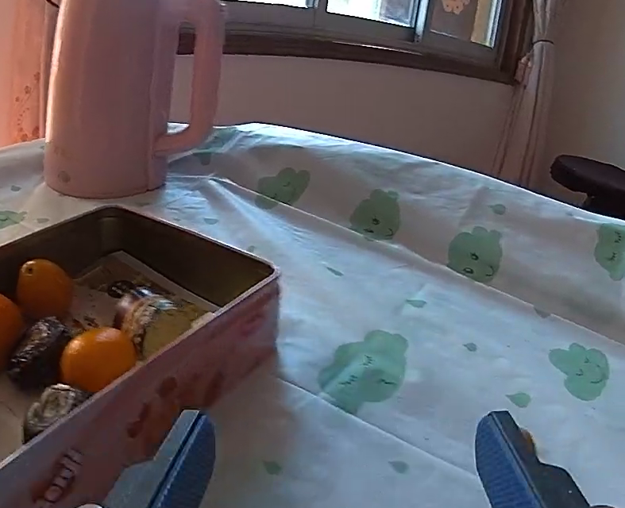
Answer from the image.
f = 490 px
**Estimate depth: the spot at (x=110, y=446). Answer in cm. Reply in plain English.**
Relative to the camera, the spot at (x=110, y=446) sits at a depth of 16.6 centimetres.

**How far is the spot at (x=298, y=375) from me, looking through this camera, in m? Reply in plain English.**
From where the picture was taken, the spot at (x=298, y=375) is about 0.251 metres away.

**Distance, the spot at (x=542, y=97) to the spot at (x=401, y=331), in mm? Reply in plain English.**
Straight-line distance, the spot at (x=542, y=97) to the spot at (x=401, y=331): 2204 millimetres.

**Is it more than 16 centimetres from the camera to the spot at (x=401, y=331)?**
Yes

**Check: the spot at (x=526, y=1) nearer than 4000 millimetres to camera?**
Yes

